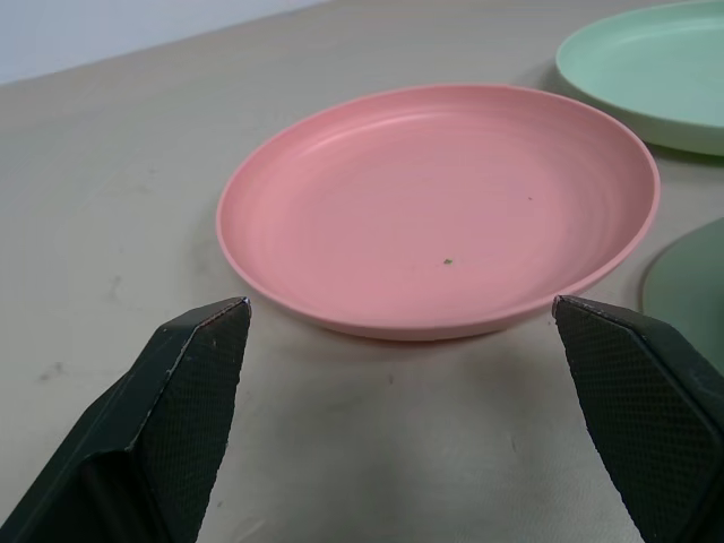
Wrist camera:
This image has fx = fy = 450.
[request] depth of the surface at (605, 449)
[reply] 8.2 cm
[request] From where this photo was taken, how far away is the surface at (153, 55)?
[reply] 53.5 cm
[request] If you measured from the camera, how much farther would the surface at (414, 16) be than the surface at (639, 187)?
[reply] 28.9 cm
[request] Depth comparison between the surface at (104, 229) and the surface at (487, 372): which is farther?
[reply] The surface at (104, 229)
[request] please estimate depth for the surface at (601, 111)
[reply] 23.1 cm
